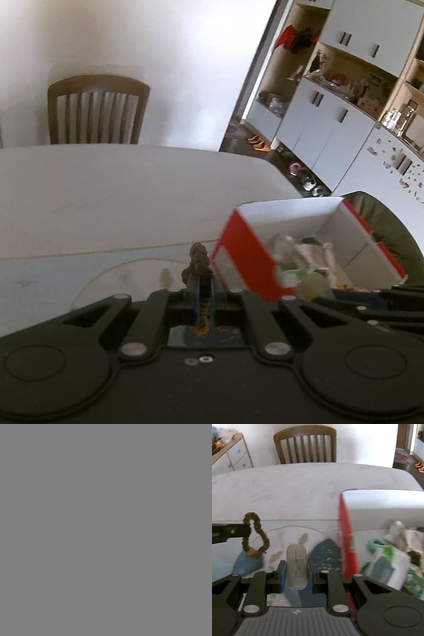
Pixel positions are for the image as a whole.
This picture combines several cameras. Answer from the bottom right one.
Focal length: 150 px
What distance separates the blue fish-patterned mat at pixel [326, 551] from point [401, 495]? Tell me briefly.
Best guess: 195 millimetres.
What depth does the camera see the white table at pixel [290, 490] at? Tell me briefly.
The white table at pixel [290, 490] sits about 454 millimetres away.
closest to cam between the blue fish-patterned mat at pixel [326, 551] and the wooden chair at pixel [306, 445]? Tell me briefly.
The blue fish-patterned mat, by the look of it.
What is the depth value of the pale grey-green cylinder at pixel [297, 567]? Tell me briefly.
The pale grey-green cylinder at pixel [297, 567] sits about 132 millimetres away.
